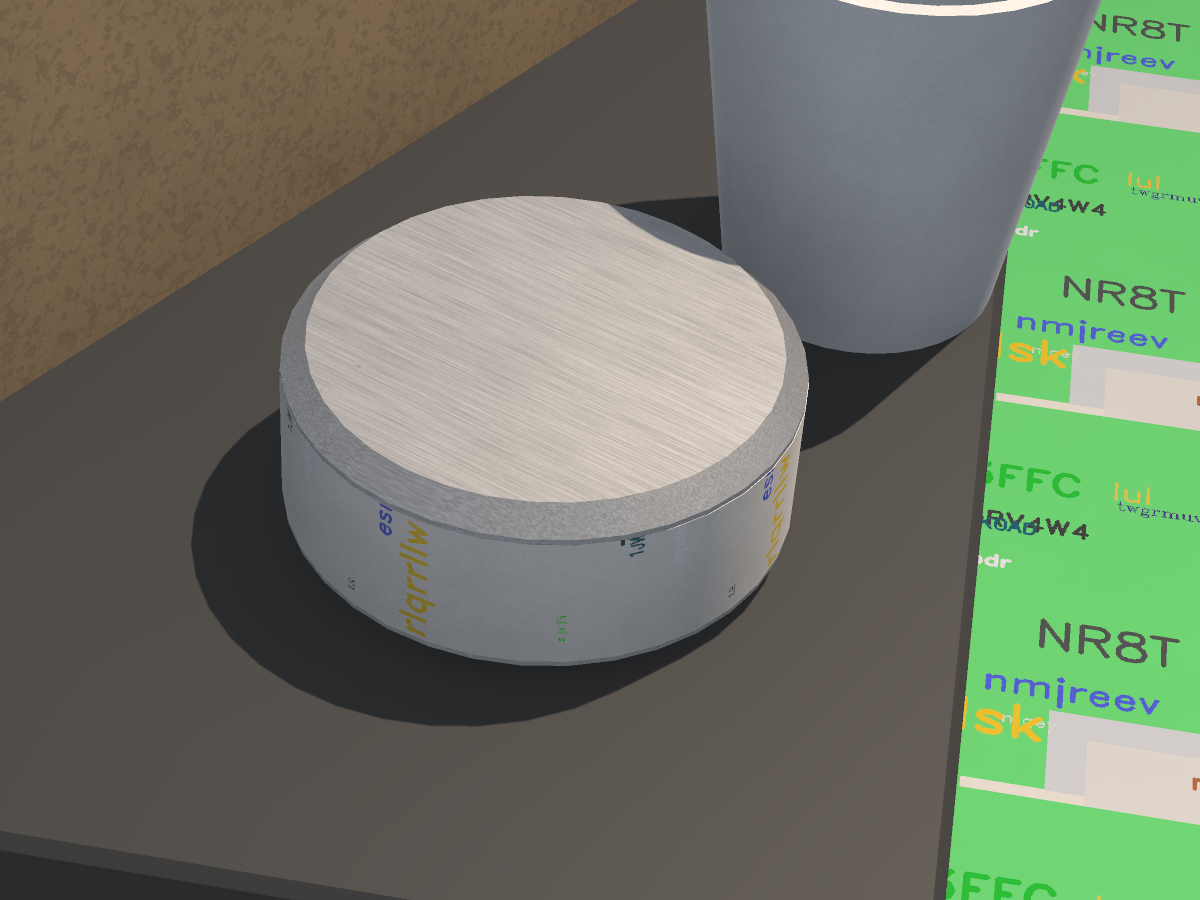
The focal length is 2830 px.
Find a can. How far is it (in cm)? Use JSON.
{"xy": [540, 430], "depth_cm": 43.7}
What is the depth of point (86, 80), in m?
0.467
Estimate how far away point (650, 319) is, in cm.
45.9
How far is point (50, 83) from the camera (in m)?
0.460
